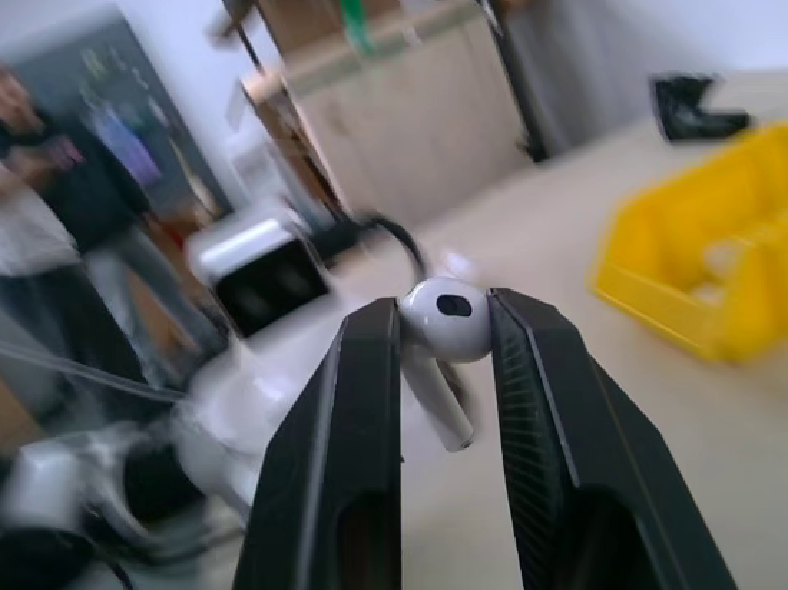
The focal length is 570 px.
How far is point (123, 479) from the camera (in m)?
0.318
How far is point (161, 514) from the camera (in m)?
0.322
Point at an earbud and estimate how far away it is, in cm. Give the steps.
Pixel: (446, 311)
Opposite edges: (444, 278), (444, 360)
Span in the image = 360 - 278 = 82 px
True span ≈ 1.6 cm
Distance from the camera = focal length * true span / span in the image = 570 * 1.6 / 82 = 11.1 cm
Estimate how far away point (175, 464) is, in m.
0.320
